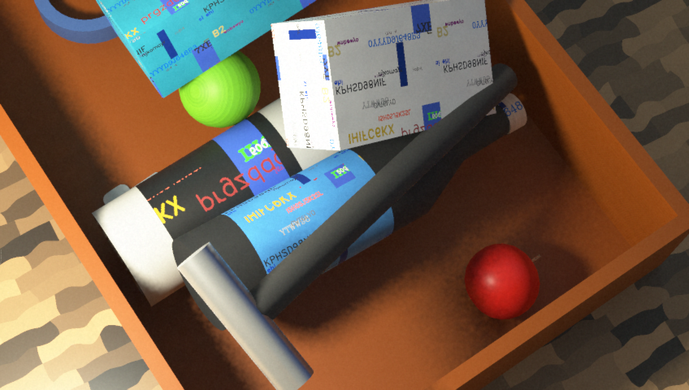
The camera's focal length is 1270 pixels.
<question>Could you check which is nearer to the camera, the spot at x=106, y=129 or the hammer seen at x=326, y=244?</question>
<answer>the hammer seen at x=326, y=244</answer>
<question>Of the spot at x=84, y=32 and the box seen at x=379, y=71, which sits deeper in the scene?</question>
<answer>the spot at x=84, y=32</answer>
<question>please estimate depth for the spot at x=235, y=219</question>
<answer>approximately 92.6 cm</answer>
